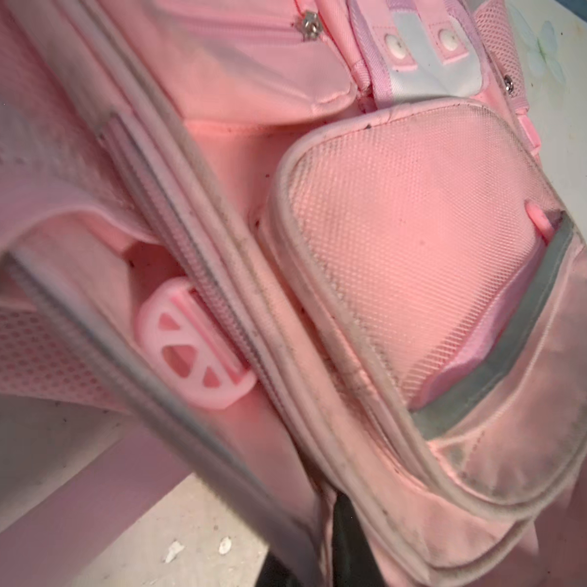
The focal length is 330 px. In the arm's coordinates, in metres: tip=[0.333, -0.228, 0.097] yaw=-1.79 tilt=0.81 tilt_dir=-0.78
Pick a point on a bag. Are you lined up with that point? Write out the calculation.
Bag: pixel (248, 194)
Spot straight below the gripper: (313, 510)
Offset right in the picture ≈ -0.023 m
Offset up in the picture ≈ 0.085 m
Picture right, in the arm's axes = (cos(yaw), sin(yaw)) = (cos(-1.79), sin(-1.79)) = (-0.217, -0.976)
Picture up, in the arm's axes = (-sin(yaw), cos(yaw)) = (0.976, -0.217)
Move = offset right × picture right + offset up × picture up = -0.023 × (-0.217, -0.976) + 0.085 × (0.976, -0.217) = (0.088, 0.004) m
Target = tip + move = (0.333, -0.228) + (0.088, 0.004) = (0.421, -0.224) m
Distance to move = √(0.088² + 0.004²) = 0.088 m
Lined up (within 0.02 m)? 0.088 ≥ 0.02, so no
